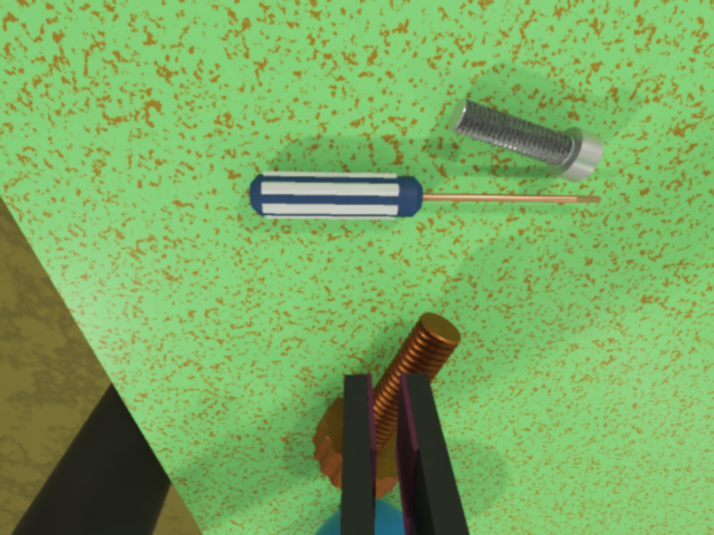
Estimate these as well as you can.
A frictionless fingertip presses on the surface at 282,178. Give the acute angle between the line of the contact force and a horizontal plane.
22 deg
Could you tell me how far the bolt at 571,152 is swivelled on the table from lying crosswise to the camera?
18 deg
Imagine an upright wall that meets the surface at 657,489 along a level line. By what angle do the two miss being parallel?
90 deg
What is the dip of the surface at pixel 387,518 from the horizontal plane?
61 deg
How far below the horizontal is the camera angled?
61 deg
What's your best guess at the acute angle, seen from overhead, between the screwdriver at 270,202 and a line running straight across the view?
2 deg
